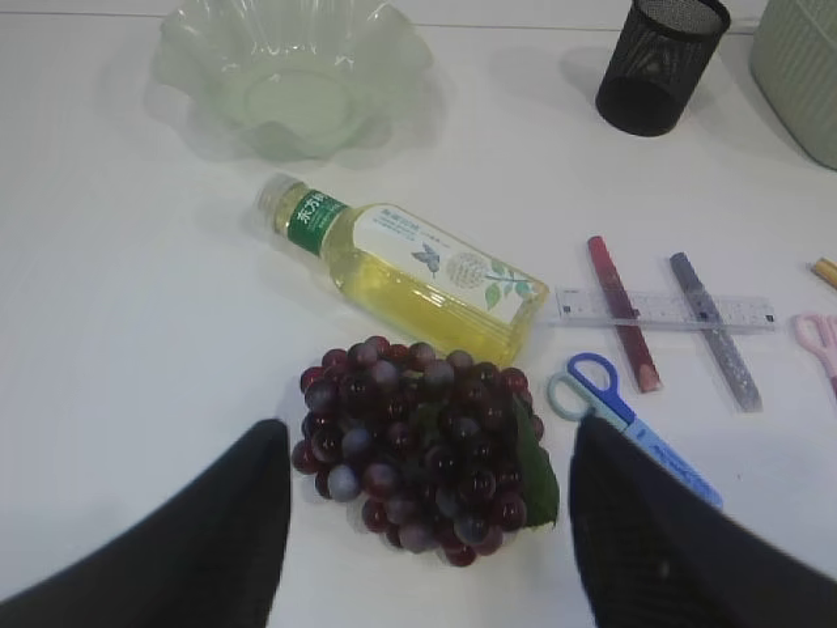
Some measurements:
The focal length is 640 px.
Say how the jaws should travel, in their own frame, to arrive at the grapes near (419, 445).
left: 4 mm, down: 127 mm, forward: 191 mm
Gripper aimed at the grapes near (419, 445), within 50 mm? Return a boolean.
false
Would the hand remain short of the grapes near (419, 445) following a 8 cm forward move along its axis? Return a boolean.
true
